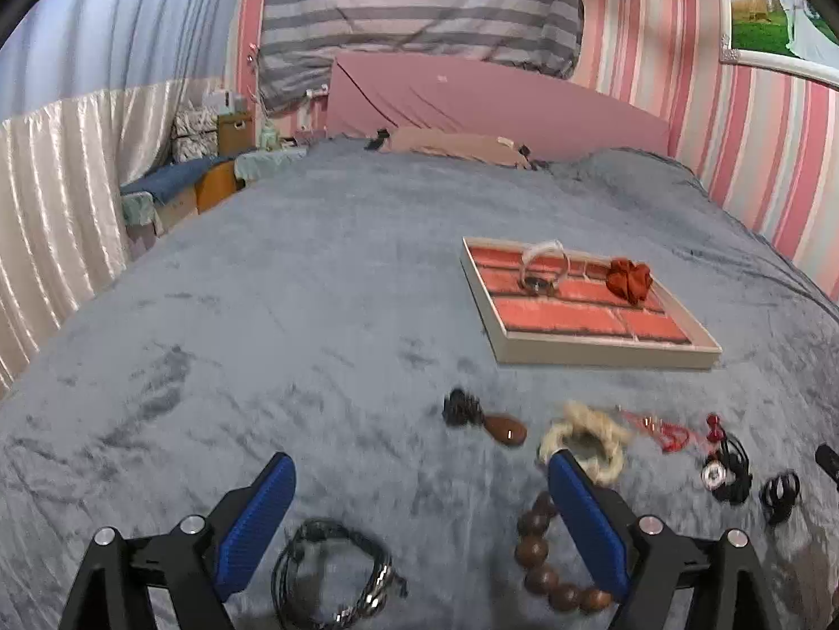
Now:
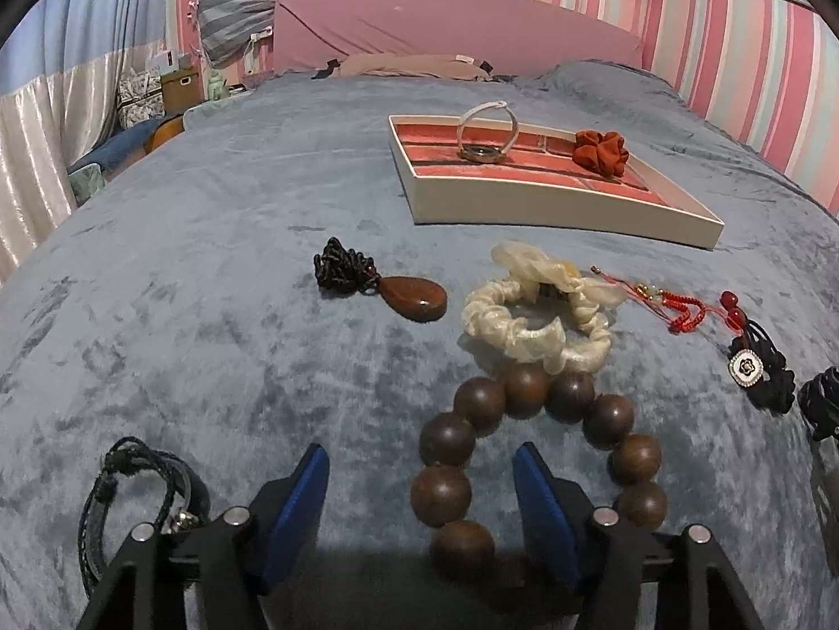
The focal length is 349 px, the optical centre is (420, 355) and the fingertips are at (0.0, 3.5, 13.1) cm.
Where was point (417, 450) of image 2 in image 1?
[516, 527]
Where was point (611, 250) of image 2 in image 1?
[631, 387]
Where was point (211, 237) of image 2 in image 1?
[335, 350]
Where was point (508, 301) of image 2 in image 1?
[564, 437]
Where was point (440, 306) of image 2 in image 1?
[523, 438]
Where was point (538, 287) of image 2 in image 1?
[584, 432]
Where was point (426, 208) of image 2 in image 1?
[508, 356]
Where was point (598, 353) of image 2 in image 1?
[614, 472]
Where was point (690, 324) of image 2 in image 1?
[678, 445]
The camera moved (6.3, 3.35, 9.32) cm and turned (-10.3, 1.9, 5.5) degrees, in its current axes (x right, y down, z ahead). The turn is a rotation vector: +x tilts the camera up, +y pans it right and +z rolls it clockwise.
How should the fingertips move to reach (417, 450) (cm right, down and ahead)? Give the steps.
Match in image 1: (516, 527)
Lens distortion: too large to triangulate
Depth by eye ~ 12.1 cm
Right of the camera = (x - centre x) * depth / focal length = (417 - 420) * 12.1 / 349 = -0.1 cm
Down from the camera = (y - centre y) * depth / focal length = (450 - 355) * 12.1 / 349 = 3.3 cm
Offset = (right, down, depth) - fingertips = (-0.1, 3.3, 12.1) - (0.0, 3.5, 13.1) = (-0.1, -0.2, -1.0) cm
If I closed now, would that point be between the fingertips? yes
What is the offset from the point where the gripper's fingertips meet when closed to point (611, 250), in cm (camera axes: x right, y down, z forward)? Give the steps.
Match in image 1: (631, 387)
Lens distortion: too large to triangulate
Depth by eye ~ 22.2 cm
Right of the camera ~ 14.1 cm
Down from the camera ~ -7.7 cm
Offset = (right, down, depth) - fingertips = (14.1, -7.7, 22.2) - (0.0, 3.5, 13.1) = (14.1, -11.2, 9.1) cm
If I closed now, would that point be between the fingertips? no
